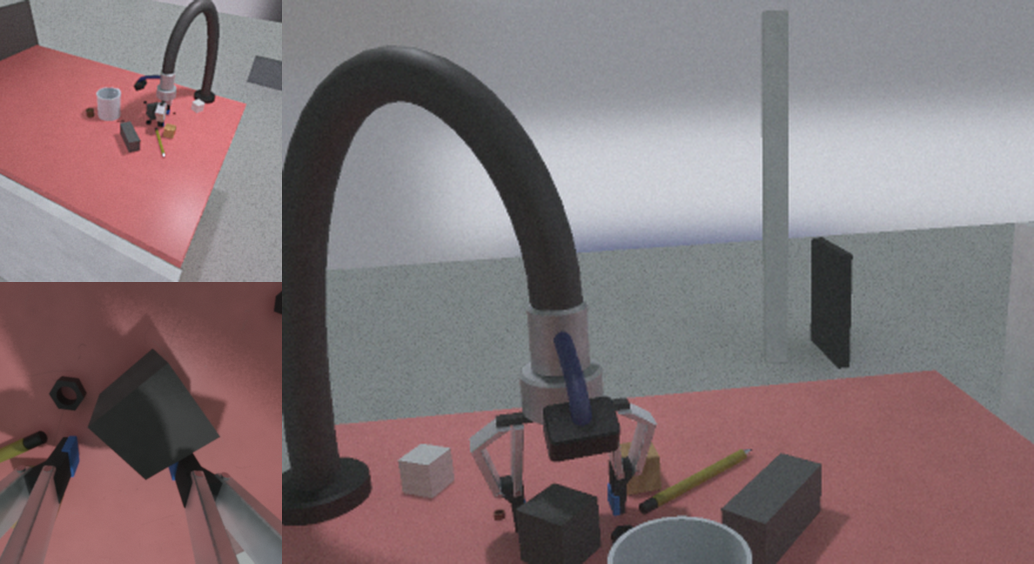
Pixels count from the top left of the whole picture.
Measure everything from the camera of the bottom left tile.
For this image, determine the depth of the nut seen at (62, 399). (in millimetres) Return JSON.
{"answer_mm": 117}
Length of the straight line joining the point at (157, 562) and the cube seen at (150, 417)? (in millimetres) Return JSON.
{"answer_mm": 248}
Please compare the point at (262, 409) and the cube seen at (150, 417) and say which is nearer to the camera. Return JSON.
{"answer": "cube seen at (150, 417)"}
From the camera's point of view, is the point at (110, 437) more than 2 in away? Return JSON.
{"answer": true}
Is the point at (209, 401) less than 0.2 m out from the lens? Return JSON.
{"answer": true}
